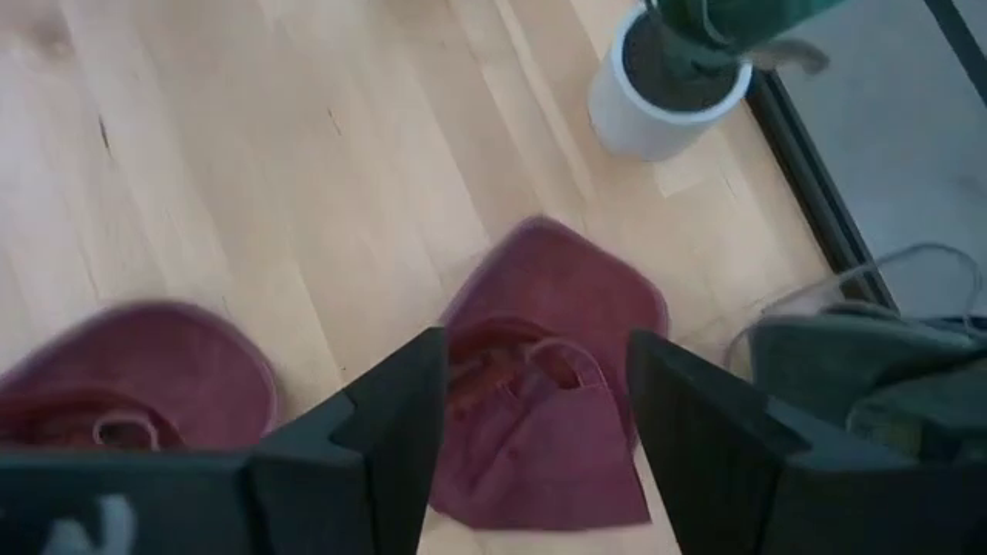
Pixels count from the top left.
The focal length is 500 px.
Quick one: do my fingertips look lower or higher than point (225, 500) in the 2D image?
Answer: Higher
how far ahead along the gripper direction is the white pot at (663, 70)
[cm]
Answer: 25.9 cm
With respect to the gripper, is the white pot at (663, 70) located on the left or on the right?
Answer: Right
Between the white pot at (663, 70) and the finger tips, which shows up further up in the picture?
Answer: The white pot at (663, 70)
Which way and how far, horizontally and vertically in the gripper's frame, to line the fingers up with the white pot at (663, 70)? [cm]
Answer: 10.1 cm right, 6.7 cm up
